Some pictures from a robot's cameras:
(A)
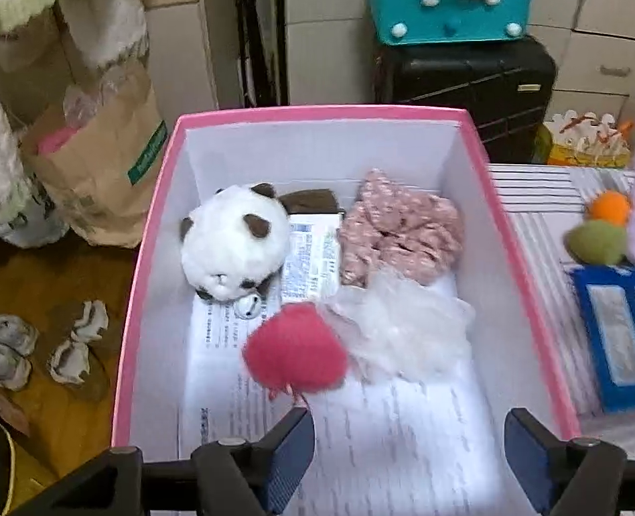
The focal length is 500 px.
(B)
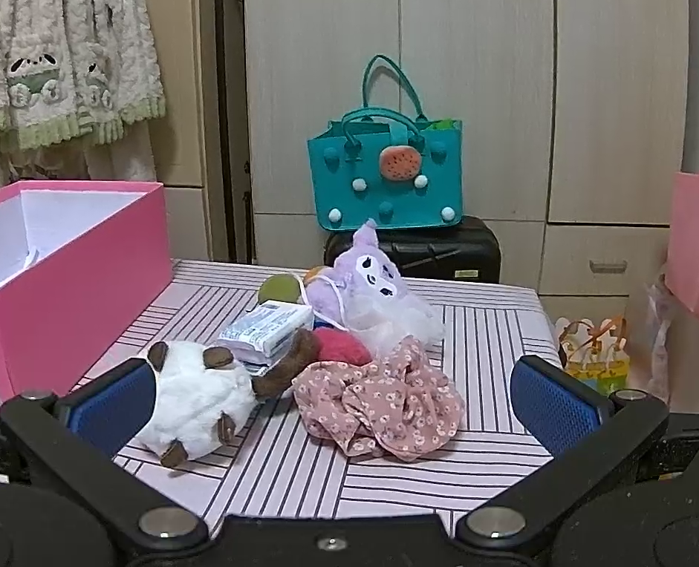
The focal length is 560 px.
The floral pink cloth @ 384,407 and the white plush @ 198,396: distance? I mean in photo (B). Around 0.108 m, point to point.
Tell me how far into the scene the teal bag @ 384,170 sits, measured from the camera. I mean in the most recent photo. About 1.003 m from the camera.
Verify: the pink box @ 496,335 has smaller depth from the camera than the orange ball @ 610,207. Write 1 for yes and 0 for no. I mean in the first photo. 1
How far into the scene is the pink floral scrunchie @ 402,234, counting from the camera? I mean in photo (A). Looks like 0.344 m.
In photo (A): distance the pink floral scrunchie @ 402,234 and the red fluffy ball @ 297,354 Looks like 0.114 m.
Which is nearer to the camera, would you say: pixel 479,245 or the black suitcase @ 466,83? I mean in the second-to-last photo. Pixel 479,245 is closer.
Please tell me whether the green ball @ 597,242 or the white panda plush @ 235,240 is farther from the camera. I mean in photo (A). The more distant is the green ball.
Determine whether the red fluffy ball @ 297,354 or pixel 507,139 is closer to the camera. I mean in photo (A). The red fluffy ball @ 297,354 sits closer.
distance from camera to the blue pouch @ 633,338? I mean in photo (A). It's about 0.308 m away.
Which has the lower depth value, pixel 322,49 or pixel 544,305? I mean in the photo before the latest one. That would be pixel 544,305.
